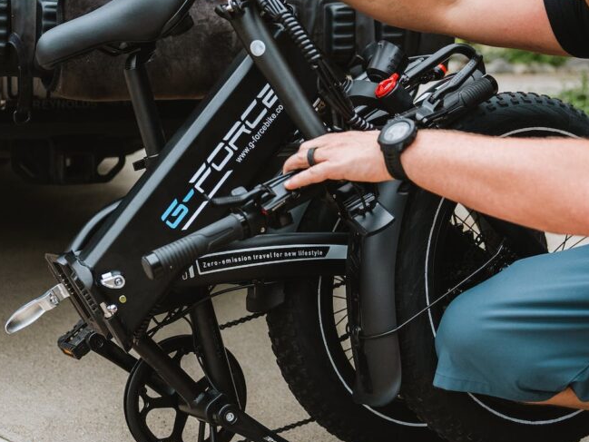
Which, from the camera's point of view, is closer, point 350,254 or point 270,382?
point 350,254

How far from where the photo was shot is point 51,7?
2819 millimetres

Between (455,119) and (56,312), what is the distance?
6.02 feet

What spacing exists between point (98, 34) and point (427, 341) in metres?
1.02

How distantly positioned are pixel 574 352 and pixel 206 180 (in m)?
0.89

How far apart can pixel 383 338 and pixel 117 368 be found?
115 cm

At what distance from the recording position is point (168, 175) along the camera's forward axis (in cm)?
231

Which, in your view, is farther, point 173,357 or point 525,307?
point 173,357

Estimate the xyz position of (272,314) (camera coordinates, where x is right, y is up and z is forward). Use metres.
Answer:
(-0.05, -0.22, 2.47)

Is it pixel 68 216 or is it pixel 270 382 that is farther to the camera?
pixel 68 216

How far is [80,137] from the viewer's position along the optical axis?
3667 millimetres

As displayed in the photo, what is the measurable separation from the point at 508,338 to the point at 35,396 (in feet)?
4.87

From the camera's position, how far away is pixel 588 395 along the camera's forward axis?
6.79ft

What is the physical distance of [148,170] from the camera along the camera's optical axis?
7.74 ft

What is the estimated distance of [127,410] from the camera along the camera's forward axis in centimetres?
244

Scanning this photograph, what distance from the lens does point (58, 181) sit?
369 centimetres

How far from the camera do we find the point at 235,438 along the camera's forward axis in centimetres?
278

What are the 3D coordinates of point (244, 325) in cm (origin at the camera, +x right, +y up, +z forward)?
(-17, -36, 361)

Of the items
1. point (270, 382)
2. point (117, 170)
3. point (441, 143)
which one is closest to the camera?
point (441, 143)

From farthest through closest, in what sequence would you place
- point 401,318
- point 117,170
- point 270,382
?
point 117,170
point 270,382
point 401,318

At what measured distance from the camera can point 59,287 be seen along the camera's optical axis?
7.34 feet

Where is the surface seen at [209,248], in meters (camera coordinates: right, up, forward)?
(-0.17, -0.05, 2.03)

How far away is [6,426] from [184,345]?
0.59 metres
